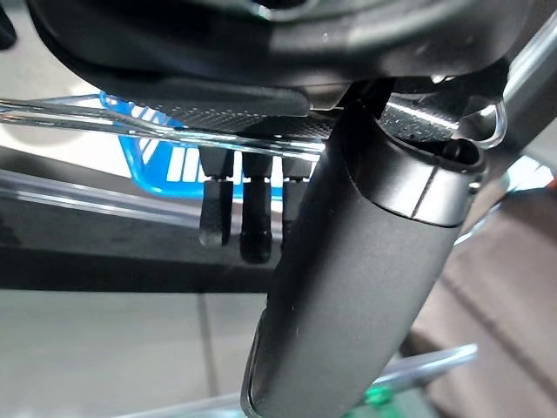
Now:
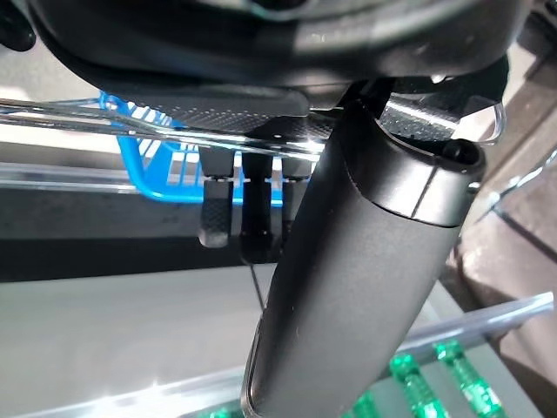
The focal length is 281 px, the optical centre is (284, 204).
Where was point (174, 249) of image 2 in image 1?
[127, 267]
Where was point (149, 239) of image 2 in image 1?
[102, 253]
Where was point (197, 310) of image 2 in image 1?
[140, 333]
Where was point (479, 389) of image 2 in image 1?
out of view
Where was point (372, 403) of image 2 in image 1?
out of view
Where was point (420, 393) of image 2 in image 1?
out of view
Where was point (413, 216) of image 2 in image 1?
on the gripper
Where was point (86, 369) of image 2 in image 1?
out of view
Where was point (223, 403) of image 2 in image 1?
out of view
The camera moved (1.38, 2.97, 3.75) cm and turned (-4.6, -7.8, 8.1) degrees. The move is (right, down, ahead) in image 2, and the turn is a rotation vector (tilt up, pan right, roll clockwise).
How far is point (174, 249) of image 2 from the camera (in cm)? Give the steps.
In image 1: (127, 267)
Lens distortion: small
With the camera's turn undone = (127, 267) rotated by (4.6, 7.8, -8.1) degrees = (184, 258)
Parallax in x = 184 - 174 = 10 px
Pixels from centre = 184 - 284 = -100 px
Depth = (focal length * move right - pixels from centre * move ahead) / parallax = (281 * 1.38 - (-100) * 3.75) / 10 = (387.78 - (-375)) / 10 = 762.78 / 10 = 76.3 cm
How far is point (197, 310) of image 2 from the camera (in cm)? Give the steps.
In image 1: (140, 333)
Lens distortion: small
With the camera's turn undone = (140, 333) rotated by (4.6, 7.8, -8.1) degrees = (205, 315)
Parallax in x = 205 - 197 = 8 px, too small to triangulate
Depth by eye ~ 78.9 cm
